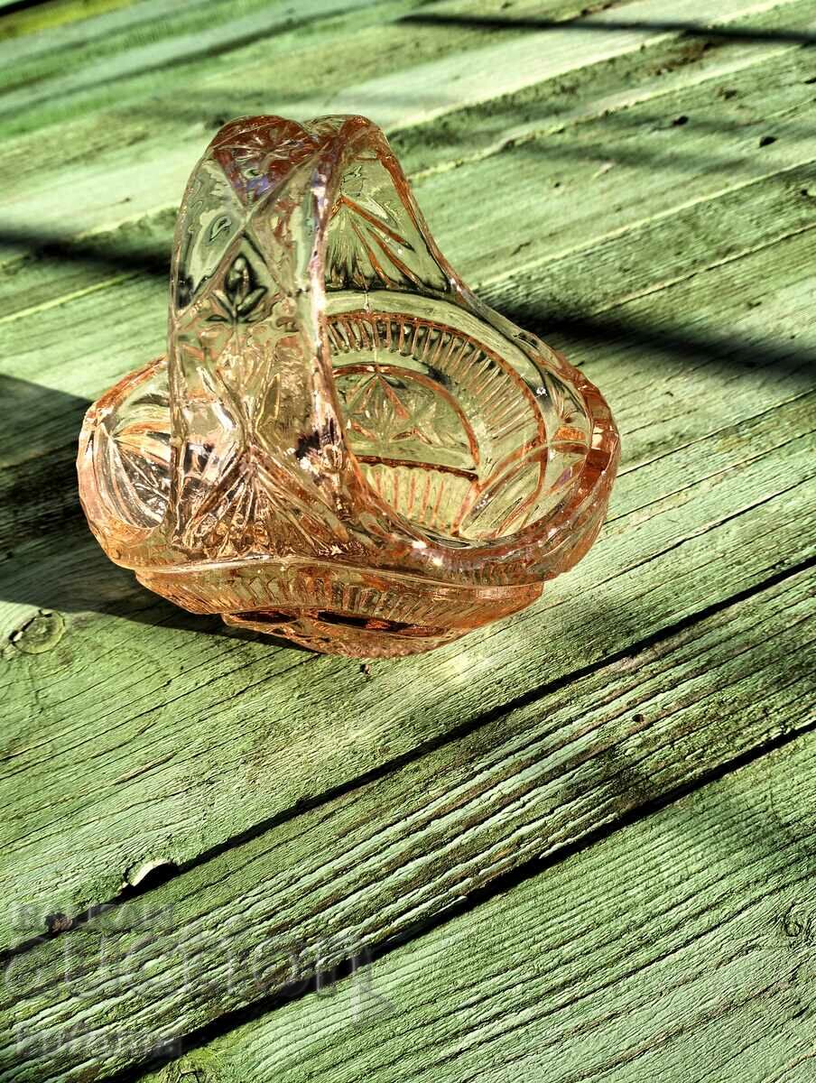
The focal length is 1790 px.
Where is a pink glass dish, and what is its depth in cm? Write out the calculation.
Location: (338, 415)
Opposite edges: (190, 180), (477, 627)
Apparent size = sqrt((477 - 190)^2 + (627 - 180)^2) = 531 px
Actual size ≈ 12.0 cm
Depth = focal length * actual size / apparent size = 1790 * 12.0 / 531 = 40.5 cm
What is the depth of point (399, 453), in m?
0.47
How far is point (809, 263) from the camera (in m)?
0.55
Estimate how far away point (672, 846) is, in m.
0.41
